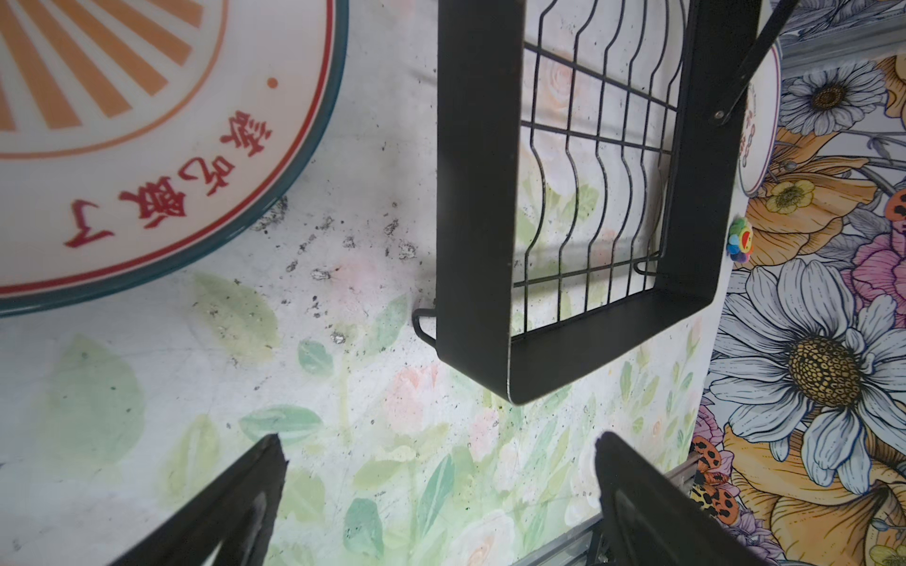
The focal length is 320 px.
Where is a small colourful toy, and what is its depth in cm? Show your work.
Position in the image: (741, 228)
Opposite edges: (737, 261), (744, 216)
Size in the image = √((744 - 737)² + (261 - 216)²) = 46 px
Physical size ≈ 7.2 cm
Depth = focal length · physical size / size in the image = 320 · 7.2 / 46 = 50.1 cm
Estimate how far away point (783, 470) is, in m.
0.545
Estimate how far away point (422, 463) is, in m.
0.208
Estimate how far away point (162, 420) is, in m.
0.125
